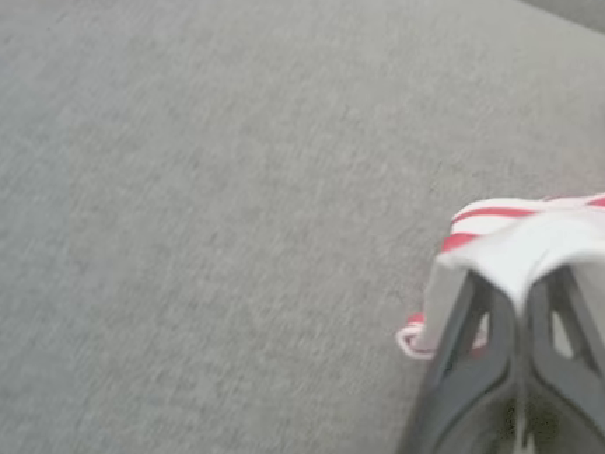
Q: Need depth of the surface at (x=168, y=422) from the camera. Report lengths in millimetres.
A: approx. 181 mm
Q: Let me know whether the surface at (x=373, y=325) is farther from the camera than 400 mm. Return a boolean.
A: false
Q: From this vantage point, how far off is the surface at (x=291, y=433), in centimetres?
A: approx. 18.3 cm
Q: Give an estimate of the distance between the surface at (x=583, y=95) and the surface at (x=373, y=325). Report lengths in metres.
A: approx. 0.188 m
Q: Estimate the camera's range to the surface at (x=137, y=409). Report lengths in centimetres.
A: approx. 18.2 cm
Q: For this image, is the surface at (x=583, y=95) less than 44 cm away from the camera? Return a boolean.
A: true
